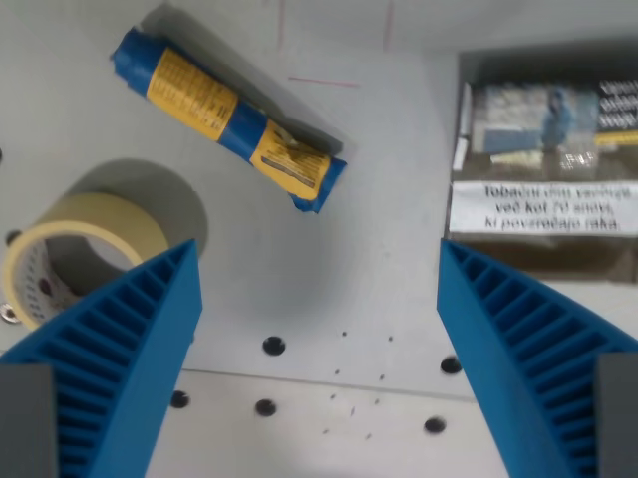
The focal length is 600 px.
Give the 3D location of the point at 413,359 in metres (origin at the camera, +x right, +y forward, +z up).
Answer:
(0.071, 0.472, -0.090)

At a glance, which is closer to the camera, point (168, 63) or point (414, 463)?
point (168, 63)

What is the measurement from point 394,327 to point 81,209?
0.776ft

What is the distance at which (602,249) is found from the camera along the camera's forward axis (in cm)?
42.4

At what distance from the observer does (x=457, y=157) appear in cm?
39.8

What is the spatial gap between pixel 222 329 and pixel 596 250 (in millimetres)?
276

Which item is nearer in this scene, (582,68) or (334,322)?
(582,68)

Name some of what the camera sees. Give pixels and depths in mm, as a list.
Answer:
- blue bag (227, 115): 357 mm
- dark tobacco pack (546, 164): 394 mm

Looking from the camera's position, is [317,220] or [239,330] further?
[239,330]

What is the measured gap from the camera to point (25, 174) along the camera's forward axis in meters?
0.41

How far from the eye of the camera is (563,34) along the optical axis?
370 mm

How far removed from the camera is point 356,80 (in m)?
0.38

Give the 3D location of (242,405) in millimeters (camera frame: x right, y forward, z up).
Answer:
(-64, 490, -130)

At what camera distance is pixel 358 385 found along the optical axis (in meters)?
0.48

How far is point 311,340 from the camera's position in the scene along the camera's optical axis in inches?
18.26

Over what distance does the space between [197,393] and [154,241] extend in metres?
0.15

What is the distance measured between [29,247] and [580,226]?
0.36 metres

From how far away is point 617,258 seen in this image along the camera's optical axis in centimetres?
42.7
